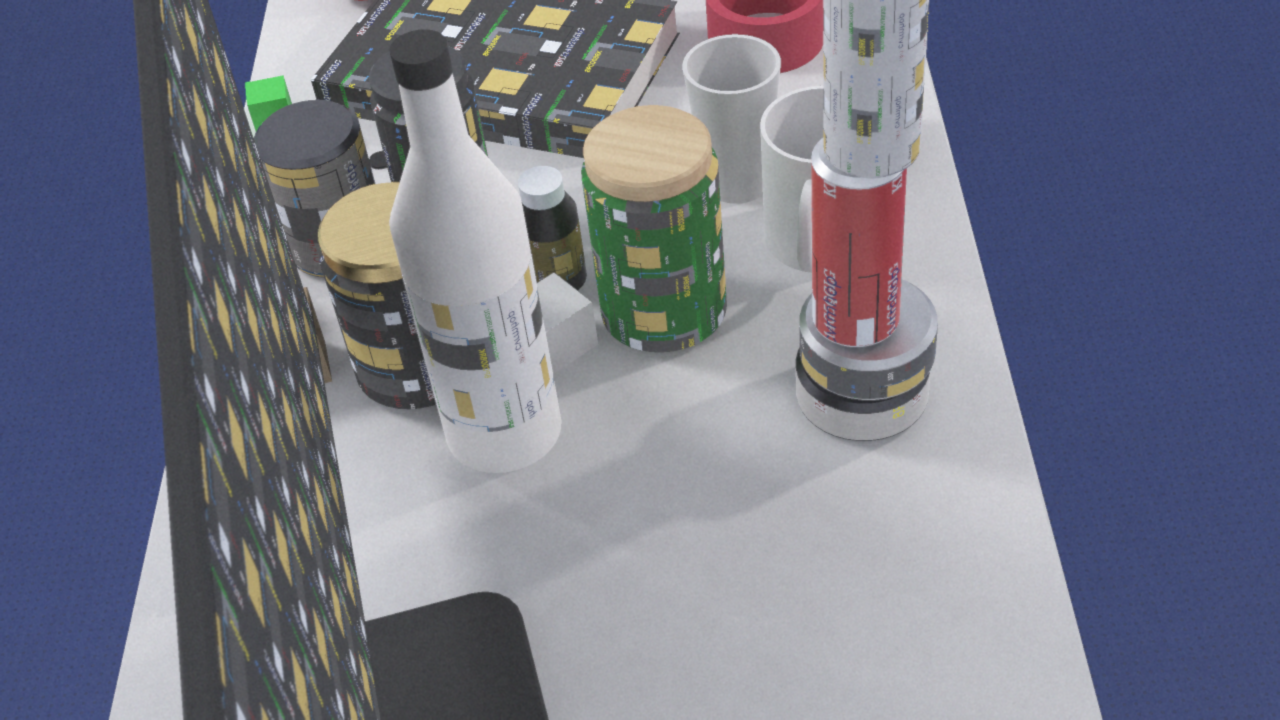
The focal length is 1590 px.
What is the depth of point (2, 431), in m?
2.21
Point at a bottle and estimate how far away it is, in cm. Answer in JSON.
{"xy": [469, 275], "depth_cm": 88.7}
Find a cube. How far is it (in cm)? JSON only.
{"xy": [266, 98], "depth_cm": 125.5}
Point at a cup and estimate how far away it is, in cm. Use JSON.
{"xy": [733, 108], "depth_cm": 109.5}
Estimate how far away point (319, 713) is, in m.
0.57
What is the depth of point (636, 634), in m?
0.92
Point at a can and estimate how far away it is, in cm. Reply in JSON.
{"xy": [856, 253], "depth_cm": 90.3}
